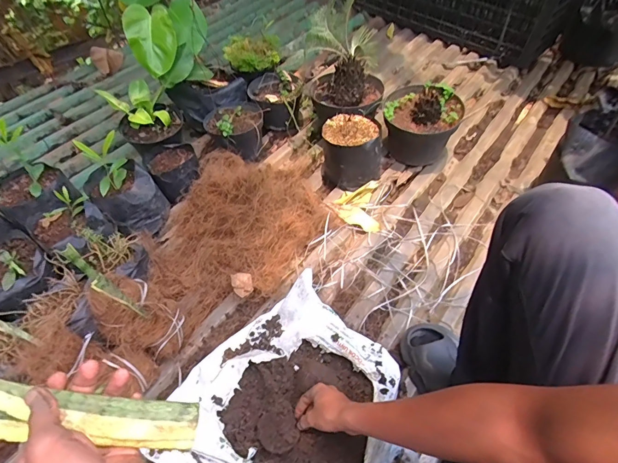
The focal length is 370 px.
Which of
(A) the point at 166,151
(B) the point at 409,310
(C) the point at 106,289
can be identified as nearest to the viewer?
(C) the point at 106,289

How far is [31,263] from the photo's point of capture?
0.779 metres

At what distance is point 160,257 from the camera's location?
0.867m

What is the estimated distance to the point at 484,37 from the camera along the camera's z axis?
137.9 cm

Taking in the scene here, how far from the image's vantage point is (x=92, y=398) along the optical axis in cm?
28.4

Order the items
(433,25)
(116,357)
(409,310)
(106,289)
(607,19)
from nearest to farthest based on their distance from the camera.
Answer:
(106,289) < (116,357) < (409,310) < (607,19) < (433,25)

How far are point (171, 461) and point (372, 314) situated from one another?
464 millimetres

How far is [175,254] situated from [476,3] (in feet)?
4.874

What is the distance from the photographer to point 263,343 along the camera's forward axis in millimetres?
758

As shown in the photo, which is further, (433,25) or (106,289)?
(433,25)

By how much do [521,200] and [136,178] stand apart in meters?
0.843

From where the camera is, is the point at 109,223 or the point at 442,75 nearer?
the point at 109,223

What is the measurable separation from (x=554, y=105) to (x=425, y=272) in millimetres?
838

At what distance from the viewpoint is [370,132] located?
964 mm

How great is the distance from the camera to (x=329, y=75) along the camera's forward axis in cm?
119.0

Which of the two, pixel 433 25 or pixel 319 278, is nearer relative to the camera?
pixel 319 278

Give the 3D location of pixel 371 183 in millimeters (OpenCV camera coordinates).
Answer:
(170, -130, 996)

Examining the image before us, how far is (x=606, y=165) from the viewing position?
776 millimetres

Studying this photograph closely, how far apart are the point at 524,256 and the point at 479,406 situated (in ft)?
0.532

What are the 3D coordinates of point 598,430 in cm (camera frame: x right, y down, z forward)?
(22.1, 15.2, 28.2)

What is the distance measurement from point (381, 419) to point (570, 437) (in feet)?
0.743

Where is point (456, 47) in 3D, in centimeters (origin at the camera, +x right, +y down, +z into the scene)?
(58.3, -73.1, 146.2)

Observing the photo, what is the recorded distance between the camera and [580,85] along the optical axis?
135.2cm
